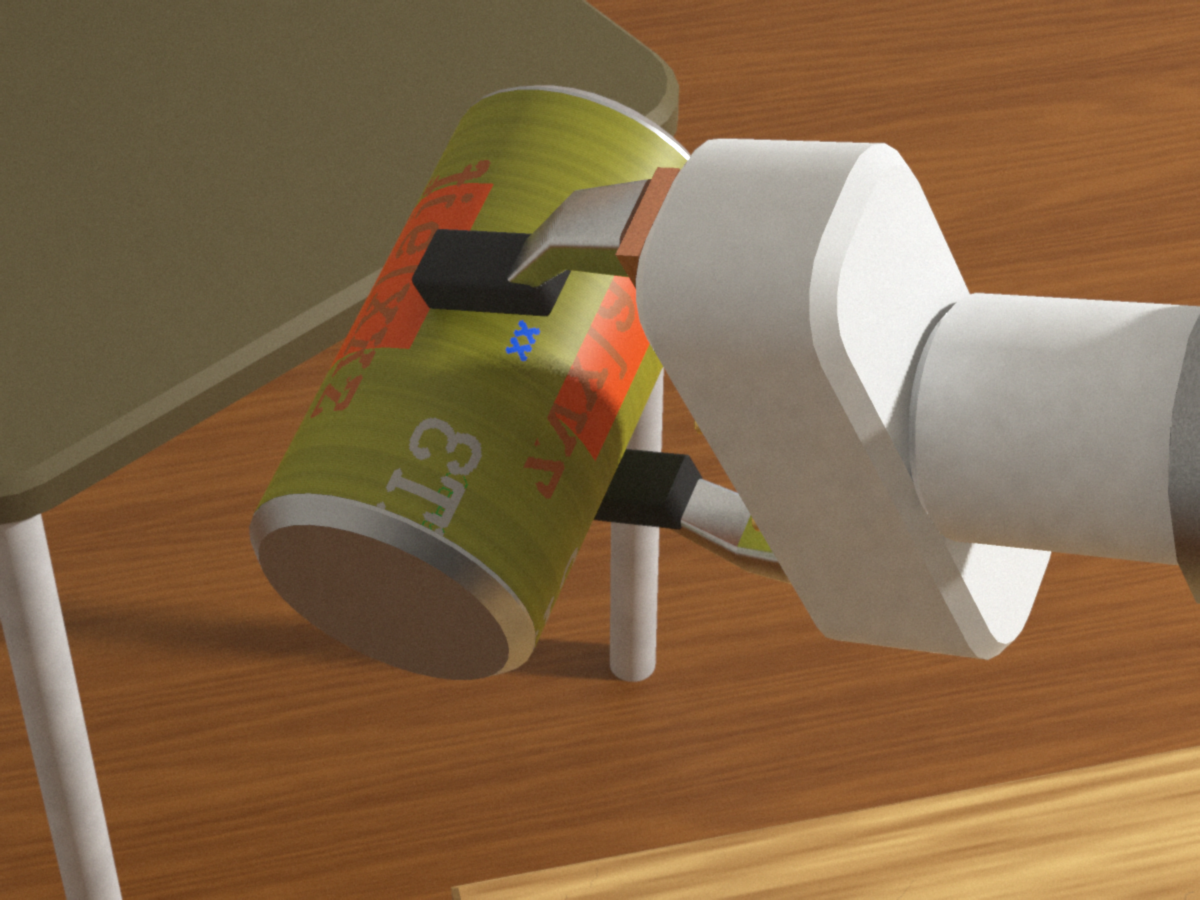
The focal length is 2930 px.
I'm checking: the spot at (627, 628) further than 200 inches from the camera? No.
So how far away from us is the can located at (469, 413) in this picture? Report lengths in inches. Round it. Roughly 24 inches.
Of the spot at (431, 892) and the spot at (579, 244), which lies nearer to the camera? The spot at (579, 244).
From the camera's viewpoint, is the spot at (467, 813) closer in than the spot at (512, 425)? No.
